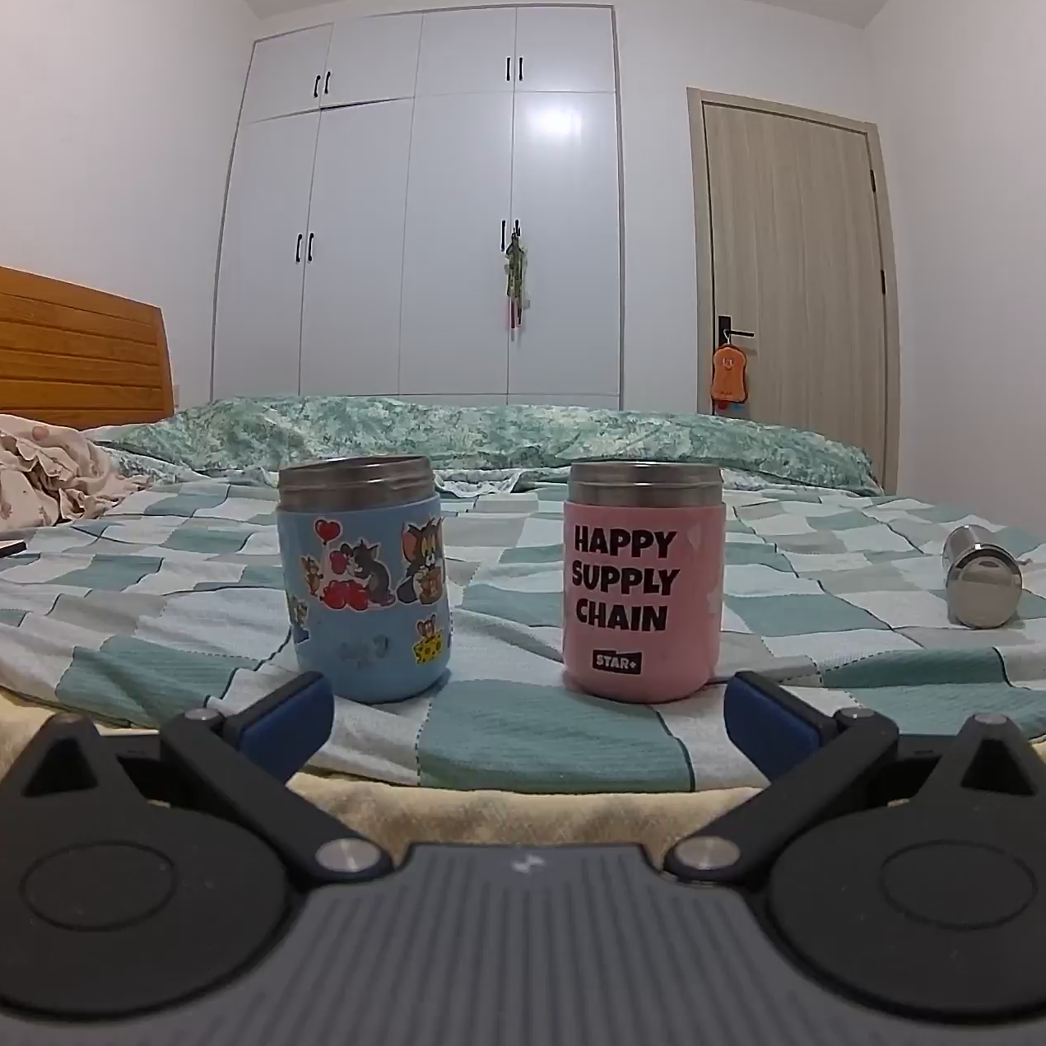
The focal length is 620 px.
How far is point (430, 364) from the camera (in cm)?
236.3
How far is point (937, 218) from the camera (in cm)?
188.6
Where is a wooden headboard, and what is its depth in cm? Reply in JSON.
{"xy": [83, 364], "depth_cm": 143.5}
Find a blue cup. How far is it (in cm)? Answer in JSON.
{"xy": [358, 523], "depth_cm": 26.8}
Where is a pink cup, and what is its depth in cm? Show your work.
Position in the image: (646, 527)
Edge pixels: (564, 580), (722, 585)
Size in the image = sqrt((722 - 564)^2 + (585 - 580)^2) = 158 px
Actual size: about 7.8 cm
Depth = focal length * actual size / size in the image = 620 * 7.8 / 158 = 30.6 cm
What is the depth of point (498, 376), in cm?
236.3
